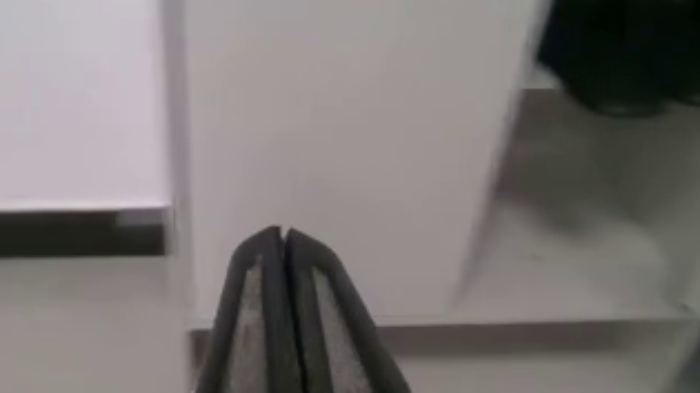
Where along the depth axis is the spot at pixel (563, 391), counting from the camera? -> 68.2 cm
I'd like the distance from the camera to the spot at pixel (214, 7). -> 41.3 cm
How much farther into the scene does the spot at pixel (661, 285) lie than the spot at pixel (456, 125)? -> 15.3 cm
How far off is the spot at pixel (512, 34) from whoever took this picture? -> 46.0 cm
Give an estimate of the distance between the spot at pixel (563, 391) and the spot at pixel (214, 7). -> 47.0 cm
